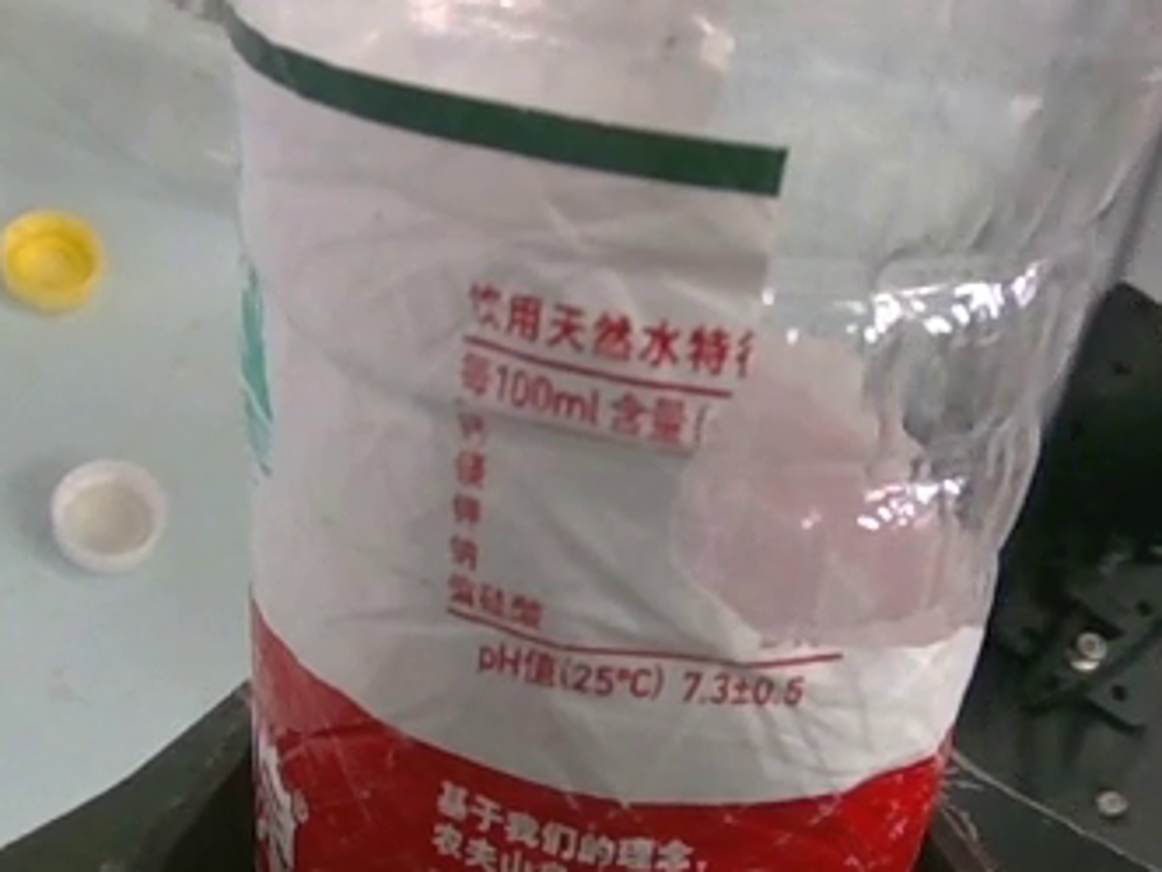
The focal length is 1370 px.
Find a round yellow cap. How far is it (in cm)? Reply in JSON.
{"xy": [50, 250], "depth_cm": 42.9}
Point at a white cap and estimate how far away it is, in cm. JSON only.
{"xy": [113, 509], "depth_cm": 40.5}
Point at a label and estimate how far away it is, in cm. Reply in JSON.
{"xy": [593, 835], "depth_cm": 8.1}
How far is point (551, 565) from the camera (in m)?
0.075
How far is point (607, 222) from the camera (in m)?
0.067
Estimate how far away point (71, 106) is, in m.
0.458
